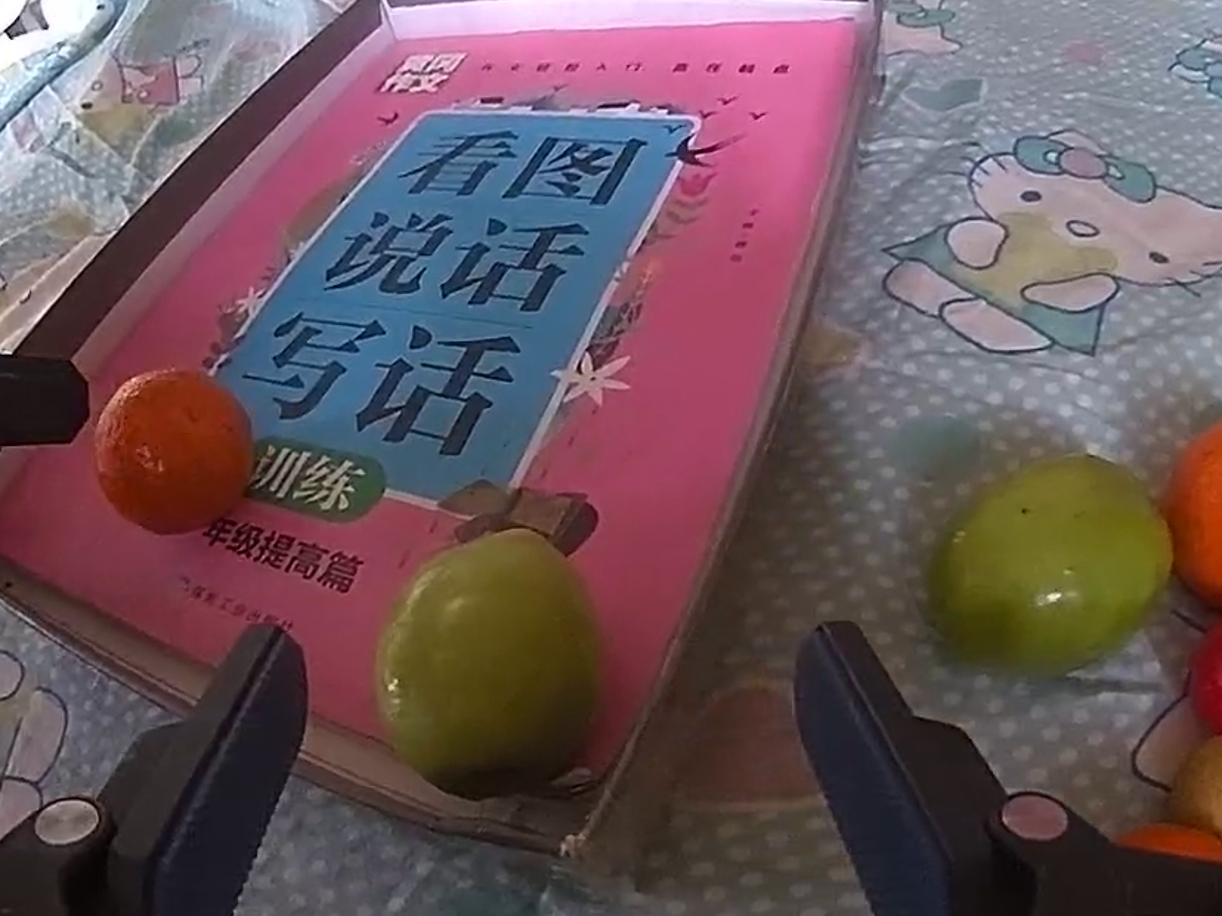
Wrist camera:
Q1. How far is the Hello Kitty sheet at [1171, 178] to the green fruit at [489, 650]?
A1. Roughly 26.0 cm.

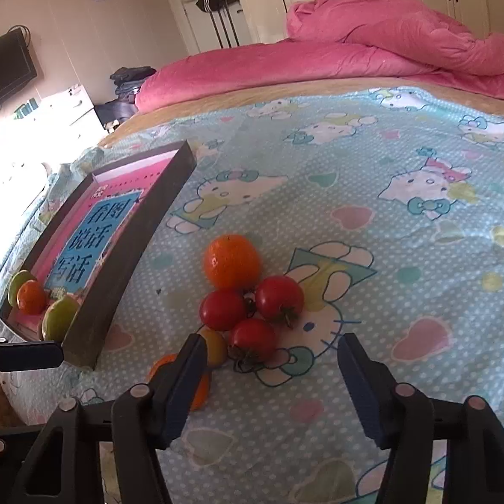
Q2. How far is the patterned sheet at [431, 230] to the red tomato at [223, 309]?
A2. Roughly 17.0 cm.

